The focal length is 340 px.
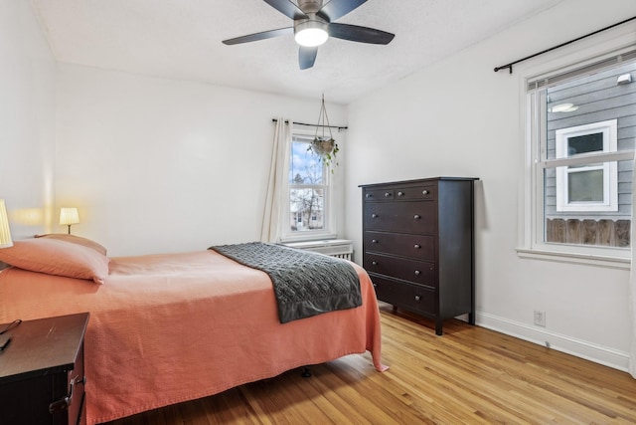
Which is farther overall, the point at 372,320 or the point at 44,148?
the point at 44,148

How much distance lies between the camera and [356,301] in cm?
227

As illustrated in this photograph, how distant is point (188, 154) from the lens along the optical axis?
395 centimetres

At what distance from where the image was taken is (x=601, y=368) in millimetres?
2275

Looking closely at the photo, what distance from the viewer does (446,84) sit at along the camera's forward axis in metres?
3.46

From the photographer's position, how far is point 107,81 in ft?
11.6

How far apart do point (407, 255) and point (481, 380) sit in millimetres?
1271

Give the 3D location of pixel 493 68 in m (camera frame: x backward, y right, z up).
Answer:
(-3.04, 1.57, 1.29)

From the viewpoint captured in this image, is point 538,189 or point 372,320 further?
point 538,189

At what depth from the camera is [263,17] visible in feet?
8.64

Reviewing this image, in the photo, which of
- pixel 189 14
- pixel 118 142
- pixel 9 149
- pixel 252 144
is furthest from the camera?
pixel 252 144

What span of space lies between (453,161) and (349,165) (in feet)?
5.83

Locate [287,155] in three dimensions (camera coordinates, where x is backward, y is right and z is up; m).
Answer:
(-4.46, -0.40, 0.75)

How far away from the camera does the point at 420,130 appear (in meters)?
3.78

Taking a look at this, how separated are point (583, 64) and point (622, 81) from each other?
0.27m

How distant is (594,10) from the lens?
7.75ft

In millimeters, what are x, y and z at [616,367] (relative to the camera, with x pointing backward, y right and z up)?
(-2264, 1996, -1036)

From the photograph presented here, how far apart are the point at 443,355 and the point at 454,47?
2749mm

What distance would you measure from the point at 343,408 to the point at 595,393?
149 centimetres

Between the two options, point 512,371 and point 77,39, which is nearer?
point 512,371

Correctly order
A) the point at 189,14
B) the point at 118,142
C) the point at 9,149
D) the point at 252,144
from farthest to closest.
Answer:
the point at 252,144 > the point at 118,142 > the point at 189,14 > the point at 9,149

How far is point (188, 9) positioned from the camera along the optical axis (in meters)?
2.52

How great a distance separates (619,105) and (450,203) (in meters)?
1.31
